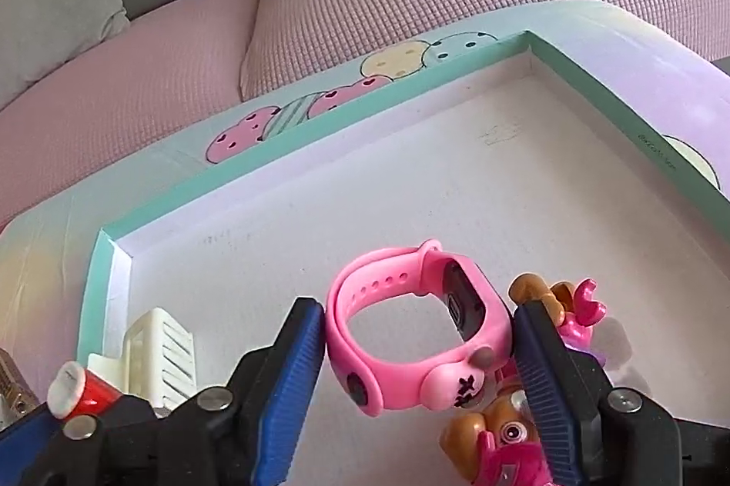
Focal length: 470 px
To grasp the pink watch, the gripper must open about 4.6 centimeters.
